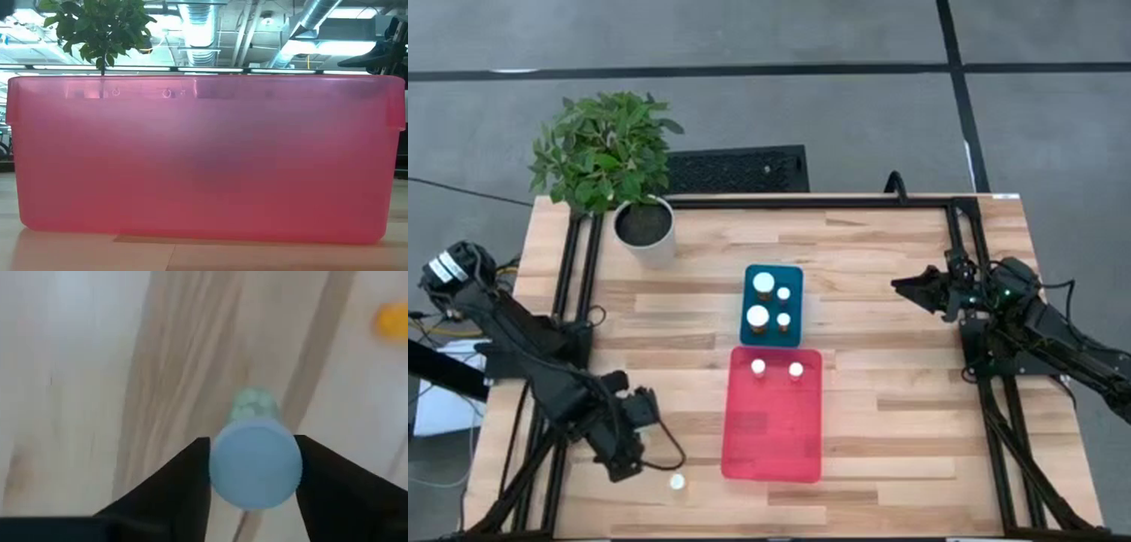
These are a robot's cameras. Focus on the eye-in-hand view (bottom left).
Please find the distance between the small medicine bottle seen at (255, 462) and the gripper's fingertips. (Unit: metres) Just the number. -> 0.021
